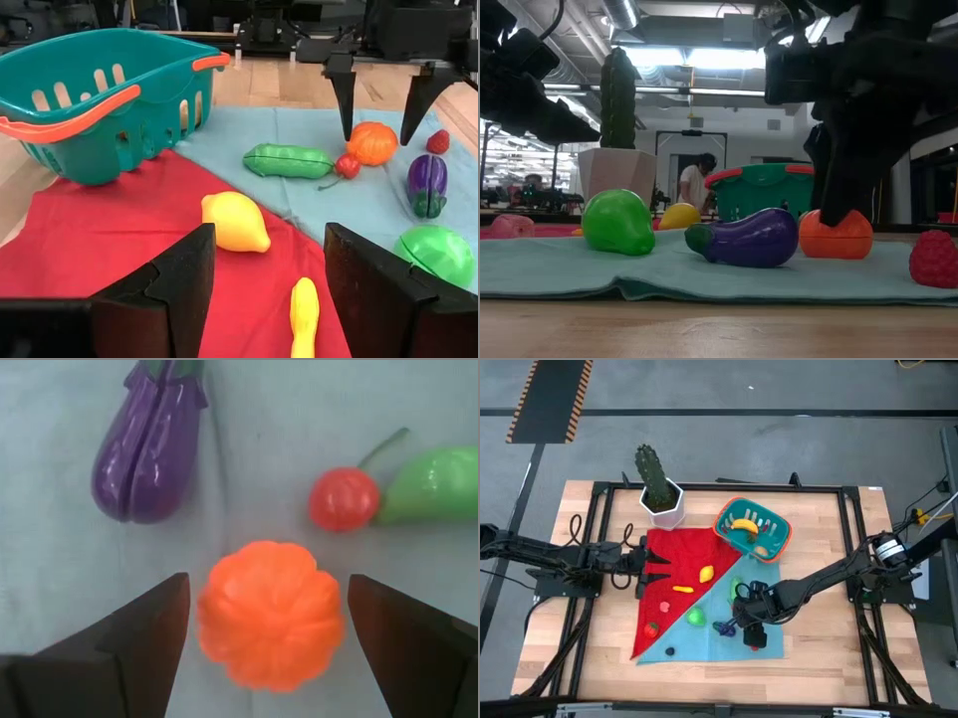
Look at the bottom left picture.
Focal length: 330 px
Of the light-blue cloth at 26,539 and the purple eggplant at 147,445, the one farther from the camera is the light-blue cloth.
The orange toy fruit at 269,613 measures 49 mm across.
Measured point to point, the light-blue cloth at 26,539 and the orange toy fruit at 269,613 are 108 mm apart.
